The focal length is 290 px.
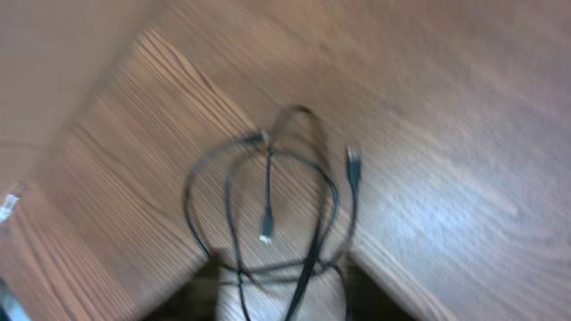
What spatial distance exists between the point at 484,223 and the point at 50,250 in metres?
0.557

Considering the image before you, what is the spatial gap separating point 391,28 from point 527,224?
251mm

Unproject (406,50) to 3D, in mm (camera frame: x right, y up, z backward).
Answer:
(133, 123, -320)

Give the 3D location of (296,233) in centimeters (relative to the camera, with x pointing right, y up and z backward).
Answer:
(1.2, -8.4, -33.8)

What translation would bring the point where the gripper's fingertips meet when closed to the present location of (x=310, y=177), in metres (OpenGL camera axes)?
(0.029, 0.014, -0.241)

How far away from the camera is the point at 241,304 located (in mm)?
349

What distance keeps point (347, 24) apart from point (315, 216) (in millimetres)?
225

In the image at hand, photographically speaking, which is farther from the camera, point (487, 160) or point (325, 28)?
point (325, 28)

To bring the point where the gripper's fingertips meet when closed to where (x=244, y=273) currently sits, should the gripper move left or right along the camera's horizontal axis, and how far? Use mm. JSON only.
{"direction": "left", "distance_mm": 49}

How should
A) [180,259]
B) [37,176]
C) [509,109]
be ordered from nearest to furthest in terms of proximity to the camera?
[509,109] < [180,259] < [37,176]

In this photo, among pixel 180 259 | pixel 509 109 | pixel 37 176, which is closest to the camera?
pixel 509 109

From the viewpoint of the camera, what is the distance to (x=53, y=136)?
0.401 meters

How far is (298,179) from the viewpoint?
340 millimetres

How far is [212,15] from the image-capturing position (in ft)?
1.208

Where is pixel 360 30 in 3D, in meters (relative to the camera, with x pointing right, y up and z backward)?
(0.085, 0.150, -0.330)

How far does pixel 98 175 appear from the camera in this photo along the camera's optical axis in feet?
1.297

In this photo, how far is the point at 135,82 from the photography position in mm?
388

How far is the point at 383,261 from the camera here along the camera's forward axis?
31.8 cm

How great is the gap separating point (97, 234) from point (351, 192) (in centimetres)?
34.4

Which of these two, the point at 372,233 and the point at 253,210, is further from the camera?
the point at 253,210

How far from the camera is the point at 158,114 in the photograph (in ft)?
1.245

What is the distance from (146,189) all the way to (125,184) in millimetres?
34

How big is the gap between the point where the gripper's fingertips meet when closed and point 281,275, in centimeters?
26.5

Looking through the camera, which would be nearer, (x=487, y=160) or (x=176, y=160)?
(x=487, y=160)

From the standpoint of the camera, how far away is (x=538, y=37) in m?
0.294

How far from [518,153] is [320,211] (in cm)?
21.3

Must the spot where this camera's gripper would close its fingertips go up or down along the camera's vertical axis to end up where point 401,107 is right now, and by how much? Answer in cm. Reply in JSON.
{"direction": "up", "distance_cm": 9.3}
